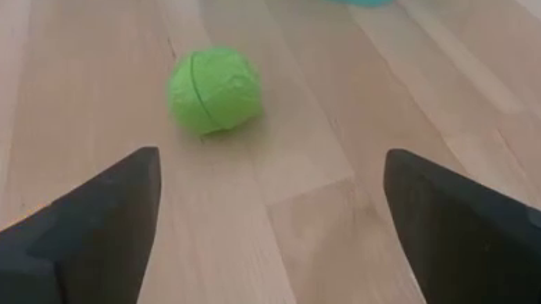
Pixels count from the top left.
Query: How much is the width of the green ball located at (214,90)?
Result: about 2.1 in
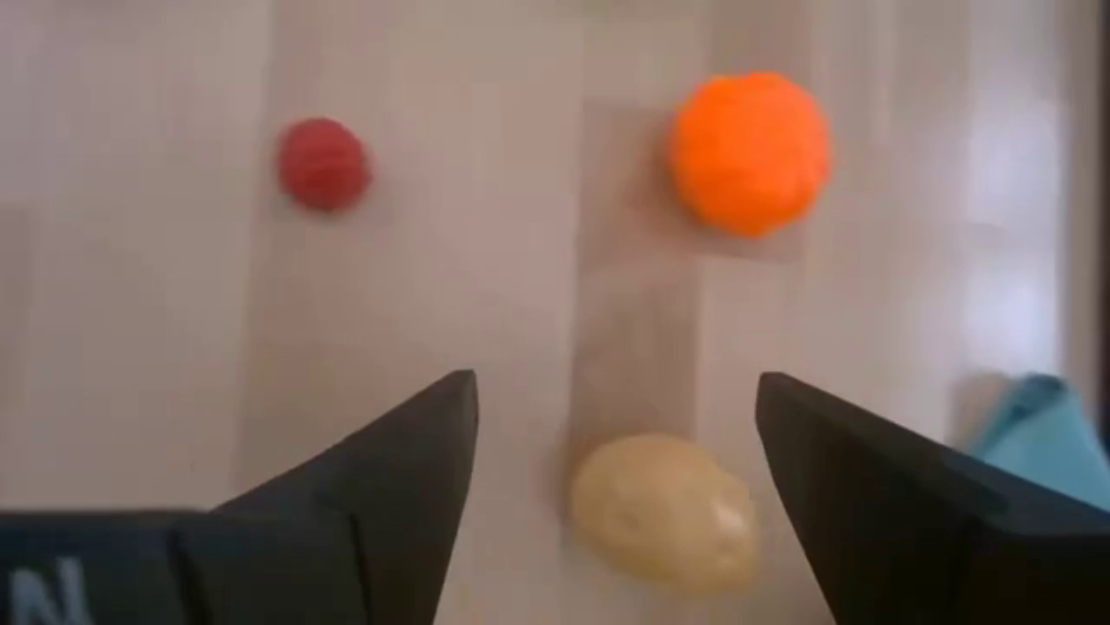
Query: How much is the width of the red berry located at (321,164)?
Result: about 0.9 in
